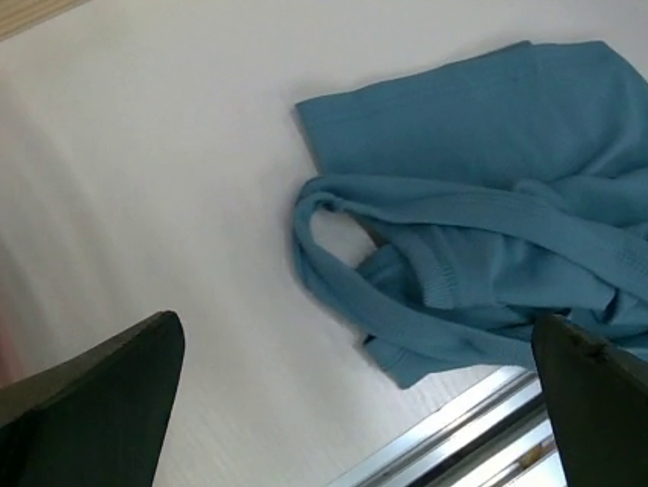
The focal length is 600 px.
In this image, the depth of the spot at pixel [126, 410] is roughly 0.117 m.
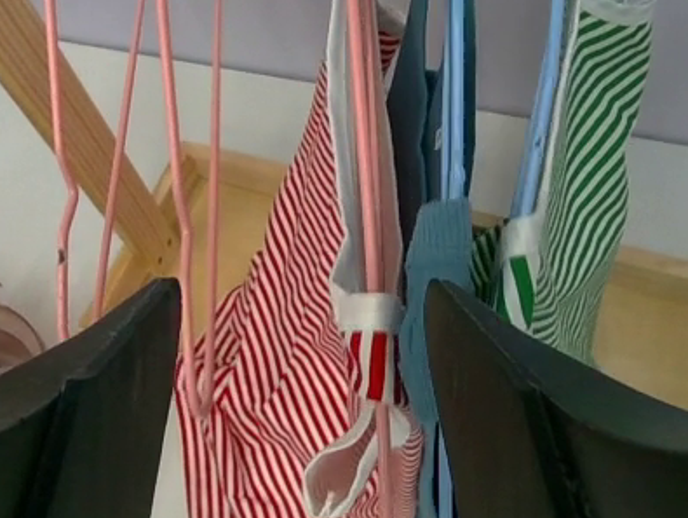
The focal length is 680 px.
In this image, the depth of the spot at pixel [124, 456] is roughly 0.105 m.
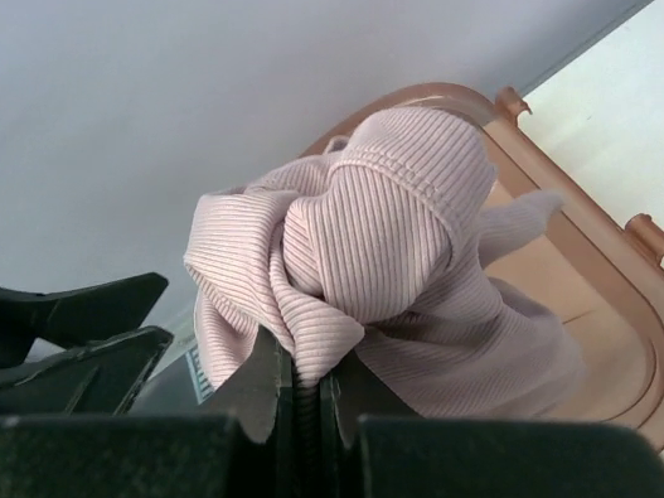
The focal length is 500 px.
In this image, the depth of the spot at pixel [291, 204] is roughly 0.120 m.
